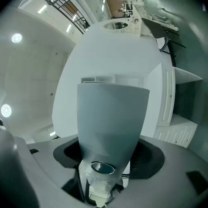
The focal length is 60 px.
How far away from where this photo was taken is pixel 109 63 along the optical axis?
42.40 inches

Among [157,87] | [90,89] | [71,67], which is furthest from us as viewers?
[71,67]

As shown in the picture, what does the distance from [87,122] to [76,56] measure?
1987 millimetres

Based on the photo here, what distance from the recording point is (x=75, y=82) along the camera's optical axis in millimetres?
1420

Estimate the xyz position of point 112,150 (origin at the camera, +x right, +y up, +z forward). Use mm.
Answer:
(11, -60, 66)

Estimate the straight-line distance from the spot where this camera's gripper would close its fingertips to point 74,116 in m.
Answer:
1.652

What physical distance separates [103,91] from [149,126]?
0.831 metres

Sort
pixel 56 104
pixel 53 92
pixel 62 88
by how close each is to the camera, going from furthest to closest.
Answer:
pixel 53 92
pixel 56 104
pixel 62 88

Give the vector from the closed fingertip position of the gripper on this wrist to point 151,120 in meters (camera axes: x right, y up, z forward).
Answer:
(0.551, -0.143, 0.484)

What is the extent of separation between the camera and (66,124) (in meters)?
1.714

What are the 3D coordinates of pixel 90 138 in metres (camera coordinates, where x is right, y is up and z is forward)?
(-0.017, -0.042, 0.068)

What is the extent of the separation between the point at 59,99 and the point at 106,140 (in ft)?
7.228

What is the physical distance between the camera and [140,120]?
2.52 inches

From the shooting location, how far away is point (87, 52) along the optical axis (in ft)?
4.051

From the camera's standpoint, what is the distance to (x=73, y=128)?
161.7cm

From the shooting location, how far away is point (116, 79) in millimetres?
994

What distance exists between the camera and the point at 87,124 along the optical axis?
6.6cm

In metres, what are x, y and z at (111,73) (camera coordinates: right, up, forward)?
(0.132, 0.582, 1.087)

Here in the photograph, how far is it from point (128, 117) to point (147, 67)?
121.2cm

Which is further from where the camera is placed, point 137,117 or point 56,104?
point 56,104

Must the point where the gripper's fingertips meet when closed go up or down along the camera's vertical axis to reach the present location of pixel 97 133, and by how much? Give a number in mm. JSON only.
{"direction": "up", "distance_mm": 21}

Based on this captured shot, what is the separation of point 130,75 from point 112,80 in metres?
0.362

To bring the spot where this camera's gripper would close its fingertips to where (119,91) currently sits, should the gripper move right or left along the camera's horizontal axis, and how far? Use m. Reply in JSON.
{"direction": "right", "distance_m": 0.018}

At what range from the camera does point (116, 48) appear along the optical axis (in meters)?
0.972

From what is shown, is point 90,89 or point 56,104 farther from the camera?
point 56,104

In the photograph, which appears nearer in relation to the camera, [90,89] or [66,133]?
[90,89]

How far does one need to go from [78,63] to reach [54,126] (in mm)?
2512
